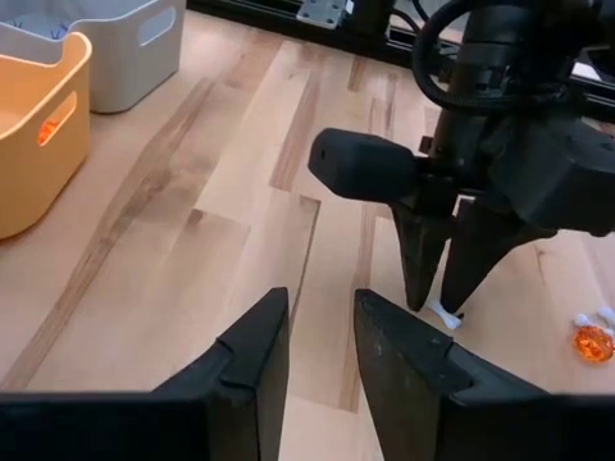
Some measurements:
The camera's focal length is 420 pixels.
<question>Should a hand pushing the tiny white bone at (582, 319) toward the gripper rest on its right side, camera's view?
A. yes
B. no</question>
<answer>A</answer>
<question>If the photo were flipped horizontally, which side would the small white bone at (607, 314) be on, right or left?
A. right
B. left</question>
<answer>B</answer>
